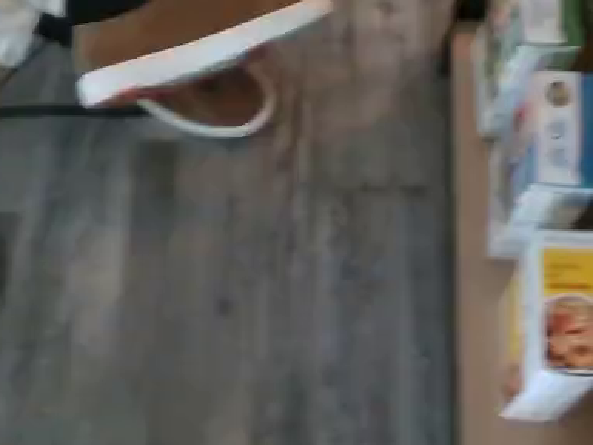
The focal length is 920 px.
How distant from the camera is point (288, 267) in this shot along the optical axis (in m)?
1.142

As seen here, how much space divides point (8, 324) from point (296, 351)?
1.120ft

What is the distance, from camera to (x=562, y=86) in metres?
0.914

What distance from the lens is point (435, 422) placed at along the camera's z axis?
105.9cm

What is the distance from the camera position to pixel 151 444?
106.2 cm

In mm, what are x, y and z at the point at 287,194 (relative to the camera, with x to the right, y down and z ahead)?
(-12, -35, 1184)

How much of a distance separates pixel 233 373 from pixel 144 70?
0.367 m

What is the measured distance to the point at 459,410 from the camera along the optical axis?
3.238 feet

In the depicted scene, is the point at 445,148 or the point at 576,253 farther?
the point at 445,148

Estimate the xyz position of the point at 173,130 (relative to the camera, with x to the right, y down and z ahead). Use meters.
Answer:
(-0.161, -0.121, 1.230)

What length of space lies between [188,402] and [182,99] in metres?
0.382

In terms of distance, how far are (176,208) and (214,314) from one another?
151 millimetres

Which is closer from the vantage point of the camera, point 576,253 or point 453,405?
point 576,253

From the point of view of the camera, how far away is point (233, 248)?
115.6cm

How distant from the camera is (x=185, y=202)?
46.66 inches

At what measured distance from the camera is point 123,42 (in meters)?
1.095

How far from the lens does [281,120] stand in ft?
4.032

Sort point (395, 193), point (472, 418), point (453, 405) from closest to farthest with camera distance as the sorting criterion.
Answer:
point (472, 418)
point (453, 405)
point (395, 193)

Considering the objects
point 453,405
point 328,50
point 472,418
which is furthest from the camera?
point 328,50

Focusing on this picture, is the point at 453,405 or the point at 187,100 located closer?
the point at 453,405

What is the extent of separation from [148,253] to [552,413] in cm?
51.9

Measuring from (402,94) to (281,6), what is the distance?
0.240 meters

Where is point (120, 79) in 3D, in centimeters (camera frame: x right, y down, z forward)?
(-20.3, -16.6, 109.1)
